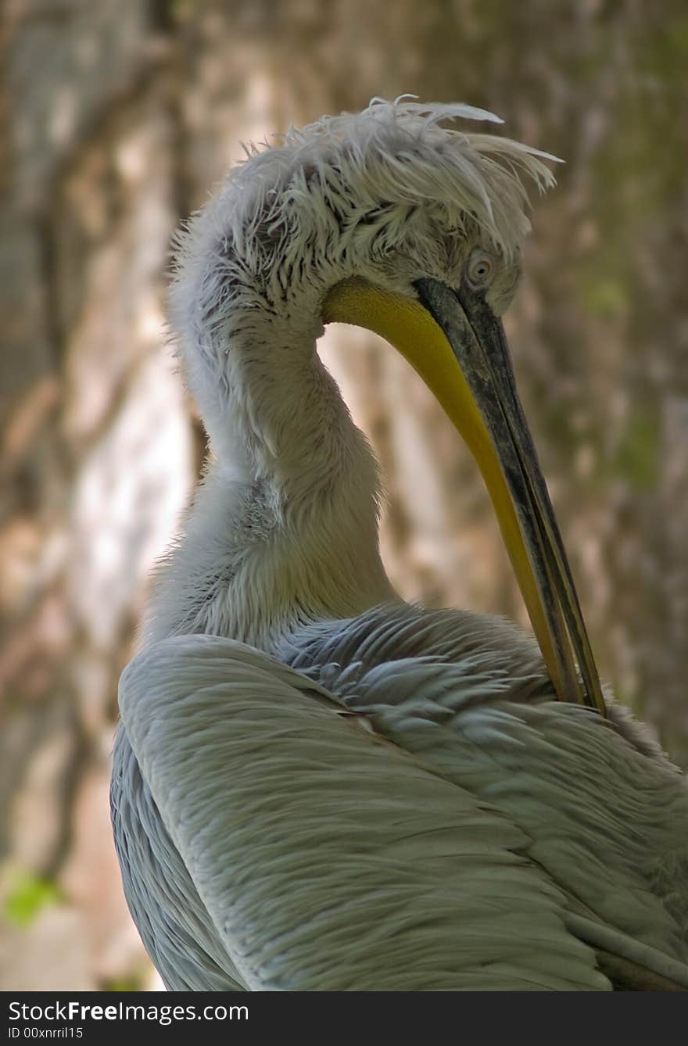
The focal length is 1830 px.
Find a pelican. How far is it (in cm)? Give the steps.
Location: (324, 668)
Edges: (324, 121), (412, 987)
Span in pixels = √((412 - 324)² + (987 - 121)²) = 870 px
Real span ≈ 65.0 cm
Depth = focal length × real span / span in pixels = 1830 × 65.0 / 870 = 136.7 cm
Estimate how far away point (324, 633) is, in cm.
142.5
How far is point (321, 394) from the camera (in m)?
1.476
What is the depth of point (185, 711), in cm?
130.1
